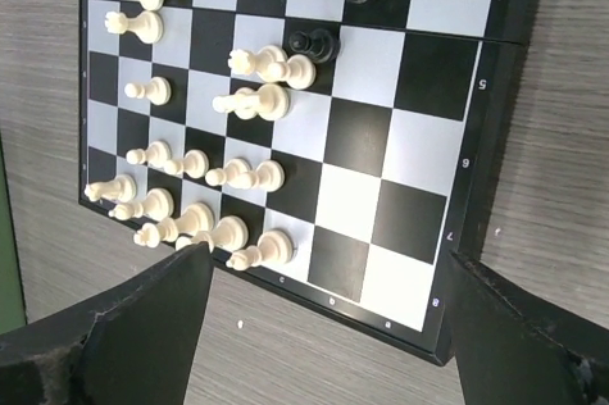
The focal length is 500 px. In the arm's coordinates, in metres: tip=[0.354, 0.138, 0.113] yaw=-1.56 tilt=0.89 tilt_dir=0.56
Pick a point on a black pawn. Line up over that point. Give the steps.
Black pawn: at (319, 45)
Going straight down, the gripper lands at: (429, 218)
Offset right in the picture: about -0.048 m
Offset up in the picture: about 0.074 m
Picture right, in the arm's axes = (cos(yaw), sin(yaw)) = (cos(-1.56), sin(-1.56)) = (0.011, -1.000)
Picture up, in the arm's axes = (-sin(yaw), cos(yaw)) = (1.000, 0.011)
Move = offset right * picture right + offset up * picture up = -0.048 * (0.011, -1.000) + 0.074 * (1.000, 0.011) = (0.073, 0.049) m
New position = tip + move = (0.354, 0.138) + (0.073, 0.049) = (0.427, 0.187) m
Length of the move = sqrt(0.073^2 + 0.049^2) = 0.088 m
Lined up to begin with (within 0.02 m)? 0.088 >= 0.02, so no
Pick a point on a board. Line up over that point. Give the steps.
Board: at (385, 148)
Going straight down, the gripper lands at: (429, 218)
Offset right in the picture: about -0.021 m
Offset up in the picture: about 0.029 m
Picture right, in the arm's axes = (cos(yaw), sin(yaw)) = (cos(-1.56), sin(-1.56)) = (0.011, -1.000)
Picture up, in the arm's axes = (-sin(yaw), cos(yaw)) = (1.000, 0.011)
Move = offset right * picture right + offset up * picture up = -0.021 * (0.011, -1.000) + 0.029 * (1.000, 0.011) = (0.029, 0.021) m
New position = tip + move = (0.354, 0.138) + (0.029, 0.021) = (0.383, 0.159) m
Length of the move = sqrt(0.029^2 + 0.021^2) = 0.036 m
Lined up to begin with (within 0.02 m)? 0.036 >= 0.02, so no
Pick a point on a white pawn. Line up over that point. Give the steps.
White pawn: at (273, 250)
Going straight down, the gripper lands at: (429, 218)
Offset right in the picture: about -0.078 m
Offset up in the picture: about -0.023 m
Picture right, in the arm's axes = (cos(yaw), sin(yaw)) = (cos(-1.56), sin(-1.56)) = (0.011, -1.000)
Picture up, in the arm's axes = (-sin(yaw), cos(yaw)) = (1.000, 0.011)
Move = offset right * picture right + offset up * picture up = -0.078 * (0.011, -1.000) + (-0.023) * (1.000, 0.011) = (-0.024, 0.078) m
New position = tip + move = (0.354, 0.138) + (-0.024, 0.078) = (0.330, 0.216) m
Length of the move = sqrt((-0.024)^2 + 0.078^2) = 0.082 m
Lined up to begin with (within 0.02 m)? 0.082 >= 0.02, so no
